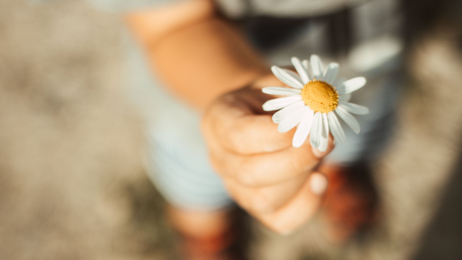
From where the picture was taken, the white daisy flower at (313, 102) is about 8.7 inches away.
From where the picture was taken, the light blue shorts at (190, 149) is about 14.8 inches away.
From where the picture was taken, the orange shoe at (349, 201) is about 20.1 inches away.
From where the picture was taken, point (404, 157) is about 22.5 inches away.
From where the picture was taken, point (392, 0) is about 13.7 inches away.
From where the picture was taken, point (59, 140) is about 23.5 inches away.
